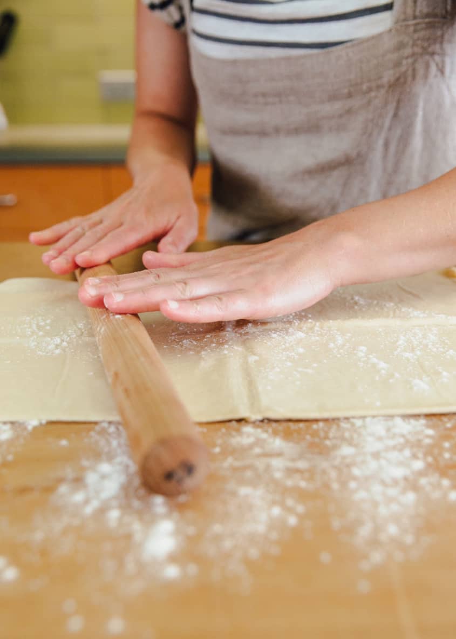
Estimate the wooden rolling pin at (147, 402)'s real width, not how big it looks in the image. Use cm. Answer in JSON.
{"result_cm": 4.1}
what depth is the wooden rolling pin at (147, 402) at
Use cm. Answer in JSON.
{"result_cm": 62.7}
